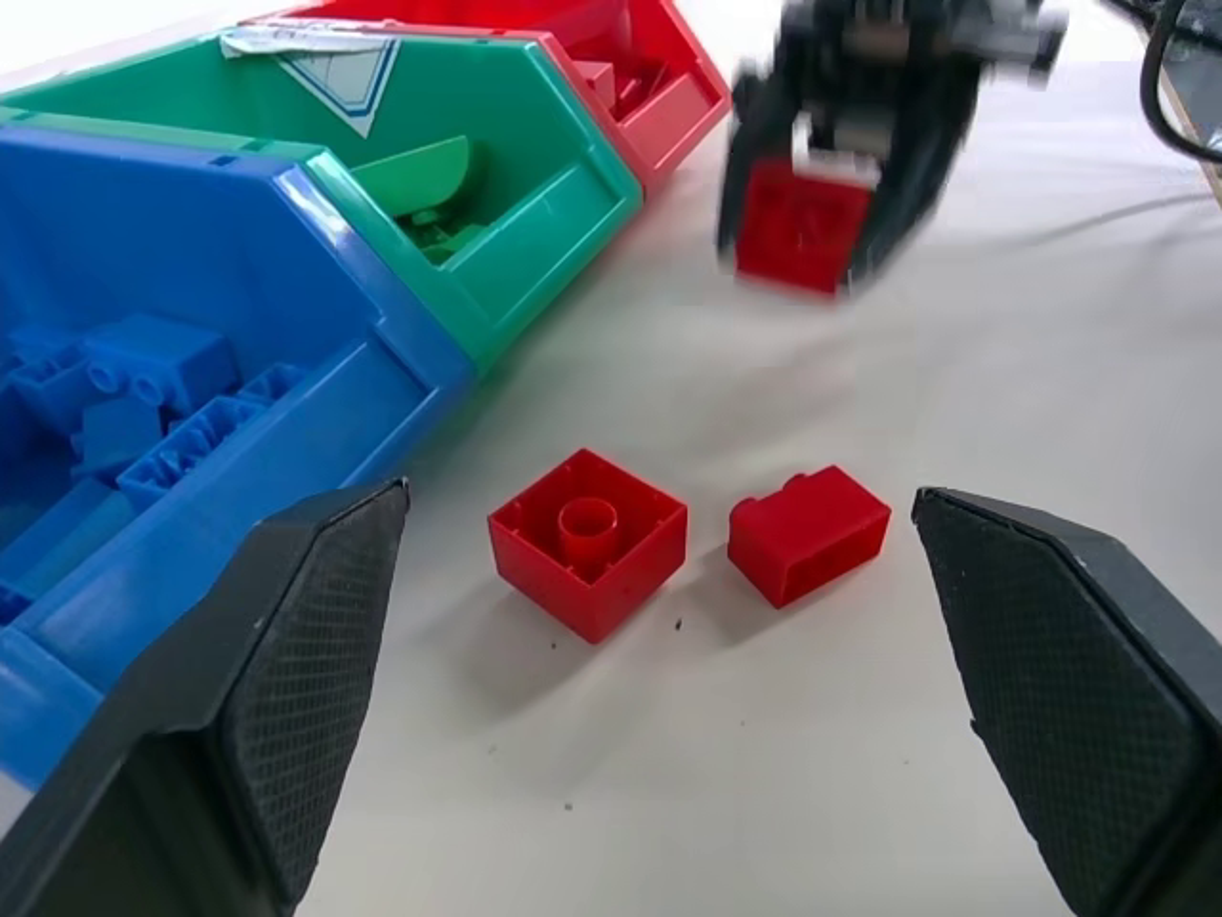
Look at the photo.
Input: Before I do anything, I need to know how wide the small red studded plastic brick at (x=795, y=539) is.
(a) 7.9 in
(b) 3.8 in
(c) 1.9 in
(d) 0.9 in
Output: d
